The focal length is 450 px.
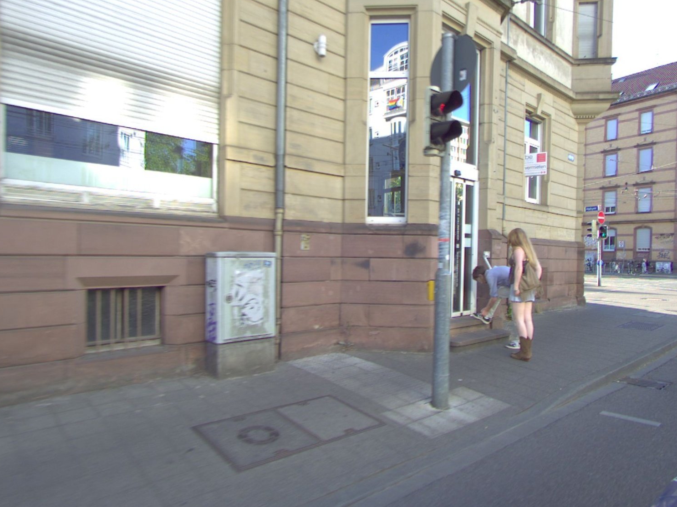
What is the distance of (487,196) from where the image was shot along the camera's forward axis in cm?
759

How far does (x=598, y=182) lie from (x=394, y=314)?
50627 mm

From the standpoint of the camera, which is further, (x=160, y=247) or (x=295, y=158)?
(x=295, y=158)

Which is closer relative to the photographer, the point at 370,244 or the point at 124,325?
the point at 124,325

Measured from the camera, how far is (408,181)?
6.50 metres

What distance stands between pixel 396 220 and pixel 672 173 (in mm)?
47995

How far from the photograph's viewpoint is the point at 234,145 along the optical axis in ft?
18.0

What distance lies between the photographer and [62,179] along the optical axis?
4483 millimetres

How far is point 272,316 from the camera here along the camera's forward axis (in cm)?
574

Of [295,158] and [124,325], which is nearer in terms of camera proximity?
[124,325]

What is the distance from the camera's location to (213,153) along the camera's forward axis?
18.2ft

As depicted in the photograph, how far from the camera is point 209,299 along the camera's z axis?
5.00m

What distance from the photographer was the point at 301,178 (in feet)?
19.9

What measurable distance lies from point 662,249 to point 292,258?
162 feet

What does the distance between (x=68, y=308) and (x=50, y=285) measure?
0.86 ft

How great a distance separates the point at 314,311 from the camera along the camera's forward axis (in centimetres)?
617

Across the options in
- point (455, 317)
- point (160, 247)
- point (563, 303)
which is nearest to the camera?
point (160, 247)

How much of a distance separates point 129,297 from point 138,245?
0.65m

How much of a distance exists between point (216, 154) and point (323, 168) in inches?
58.7

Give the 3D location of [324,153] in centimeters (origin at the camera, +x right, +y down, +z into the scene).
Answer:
(-20, -136, 636)

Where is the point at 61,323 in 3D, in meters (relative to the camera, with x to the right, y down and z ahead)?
(-2.63, 0.63, 4.21)

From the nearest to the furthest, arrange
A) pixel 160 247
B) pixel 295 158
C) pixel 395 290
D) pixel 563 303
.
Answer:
pixel 160 247, pixel 295 158, pixel 395 290, pixel 563 303

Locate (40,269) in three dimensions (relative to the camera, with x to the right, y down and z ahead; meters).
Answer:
(-2.75, 0.14, 4.08)
